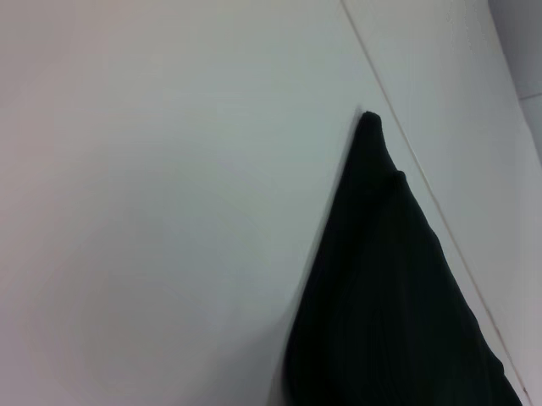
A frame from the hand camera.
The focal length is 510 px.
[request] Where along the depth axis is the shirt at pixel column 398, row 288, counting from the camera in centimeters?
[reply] 28.0 cm.
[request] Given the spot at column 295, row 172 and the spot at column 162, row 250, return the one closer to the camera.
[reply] The spot at column 162, row 250.
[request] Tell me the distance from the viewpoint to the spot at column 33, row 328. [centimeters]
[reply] 12.5 cm.
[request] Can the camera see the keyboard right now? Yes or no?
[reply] No.
